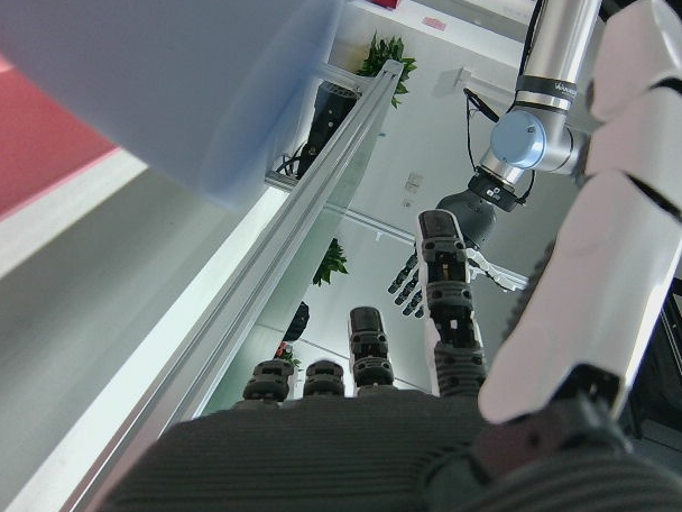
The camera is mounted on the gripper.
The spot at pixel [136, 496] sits 0.070 m from the camera.
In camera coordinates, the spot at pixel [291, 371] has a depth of 0.216 m.
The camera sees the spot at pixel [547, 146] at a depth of 0.734 m.
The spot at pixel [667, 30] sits 0.085 m from the camera.
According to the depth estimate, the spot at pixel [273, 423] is 0.081 m from the camera.
